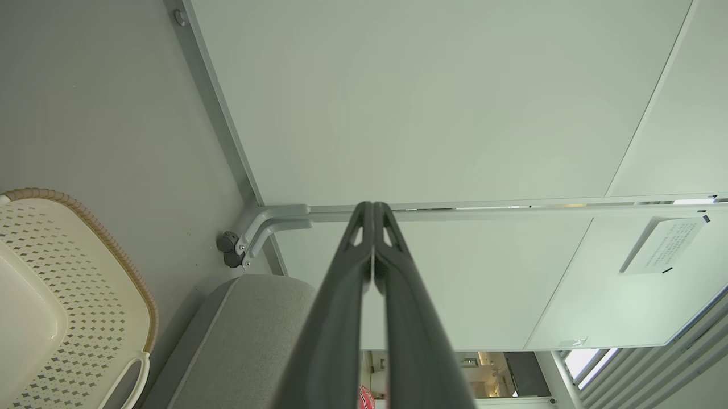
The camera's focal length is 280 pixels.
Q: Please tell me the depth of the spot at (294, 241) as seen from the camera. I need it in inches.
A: 42.2 in
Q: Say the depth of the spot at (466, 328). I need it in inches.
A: 54.9 in
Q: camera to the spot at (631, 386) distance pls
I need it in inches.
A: 104.8 in
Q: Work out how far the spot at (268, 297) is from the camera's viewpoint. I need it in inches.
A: 26.4 in
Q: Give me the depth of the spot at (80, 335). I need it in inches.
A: 15.9 in
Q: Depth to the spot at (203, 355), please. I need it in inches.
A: 21.7 in
